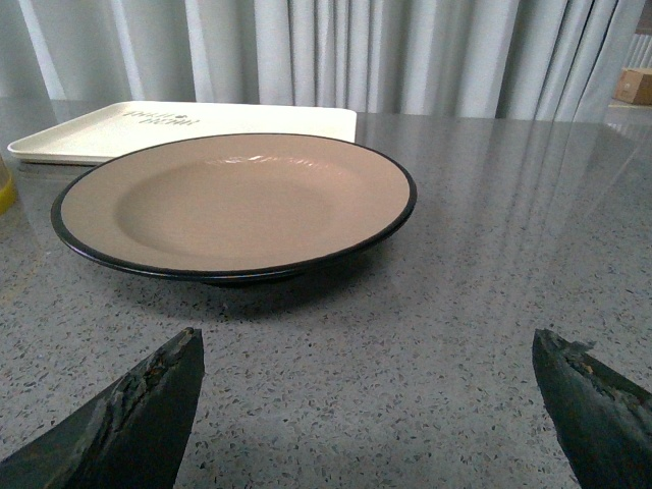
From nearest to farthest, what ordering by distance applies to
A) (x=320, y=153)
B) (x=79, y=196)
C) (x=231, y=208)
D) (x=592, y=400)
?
(x=592, y=400) < (x=79, y=196) < (x=231, y=208) < (x=320, y=153)

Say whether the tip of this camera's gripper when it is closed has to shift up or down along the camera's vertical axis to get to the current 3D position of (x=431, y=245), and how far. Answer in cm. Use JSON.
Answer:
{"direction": "up", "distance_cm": 2.6}

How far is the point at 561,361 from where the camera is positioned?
8.9 cm

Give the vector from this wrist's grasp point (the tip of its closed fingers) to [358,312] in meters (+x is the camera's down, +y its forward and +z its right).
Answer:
(0.013, 0.129, 0.010)

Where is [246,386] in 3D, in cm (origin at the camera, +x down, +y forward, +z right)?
(6.2, 18.3, -3.6)

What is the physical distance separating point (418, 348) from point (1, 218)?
0.341 metres

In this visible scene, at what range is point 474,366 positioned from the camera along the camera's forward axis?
0.642ft

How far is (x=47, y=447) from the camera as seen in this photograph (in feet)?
0.202

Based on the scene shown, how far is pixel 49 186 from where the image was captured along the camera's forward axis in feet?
1.254

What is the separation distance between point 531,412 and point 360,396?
0.074 m

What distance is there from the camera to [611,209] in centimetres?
36.1

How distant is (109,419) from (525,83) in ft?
2.443

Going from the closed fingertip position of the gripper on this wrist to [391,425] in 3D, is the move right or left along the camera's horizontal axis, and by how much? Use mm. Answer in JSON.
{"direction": "right", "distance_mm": 19}

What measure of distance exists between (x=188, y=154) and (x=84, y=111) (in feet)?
1.529

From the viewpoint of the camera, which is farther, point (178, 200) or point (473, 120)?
point (473, 120)

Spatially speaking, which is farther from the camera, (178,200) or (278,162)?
(278,162)

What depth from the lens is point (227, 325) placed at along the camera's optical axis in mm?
218

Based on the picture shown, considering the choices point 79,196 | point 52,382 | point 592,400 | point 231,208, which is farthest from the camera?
point 231,208

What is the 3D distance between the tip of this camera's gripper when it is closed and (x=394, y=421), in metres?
0.086

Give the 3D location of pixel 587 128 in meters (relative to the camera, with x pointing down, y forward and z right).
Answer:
(-0.184, 0.611, 0.397)

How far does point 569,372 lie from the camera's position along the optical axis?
8.5 cm

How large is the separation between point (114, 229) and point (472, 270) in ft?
0.727

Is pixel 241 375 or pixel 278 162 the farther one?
pixel 278 162

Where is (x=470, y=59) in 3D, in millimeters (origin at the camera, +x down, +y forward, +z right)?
(-308, 653, 233)

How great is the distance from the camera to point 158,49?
2.232 feet

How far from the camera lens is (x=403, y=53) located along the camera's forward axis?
663 millimetres

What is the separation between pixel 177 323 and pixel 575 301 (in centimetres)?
23.2
